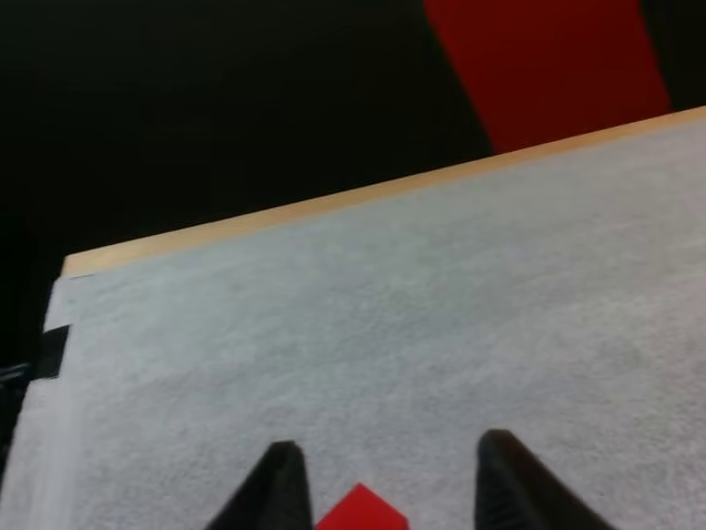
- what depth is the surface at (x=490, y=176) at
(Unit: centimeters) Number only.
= 74.7
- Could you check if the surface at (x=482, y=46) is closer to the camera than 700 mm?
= No
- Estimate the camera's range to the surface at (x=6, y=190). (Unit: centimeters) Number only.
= 100.3
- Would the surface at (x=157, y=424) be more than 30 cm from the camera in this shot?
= Yes
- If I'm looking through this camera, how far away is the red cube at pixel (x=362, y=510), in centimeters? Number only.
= 38.9
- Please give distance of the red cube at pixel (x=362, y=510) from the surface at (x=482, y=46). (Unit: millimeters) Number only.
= 815
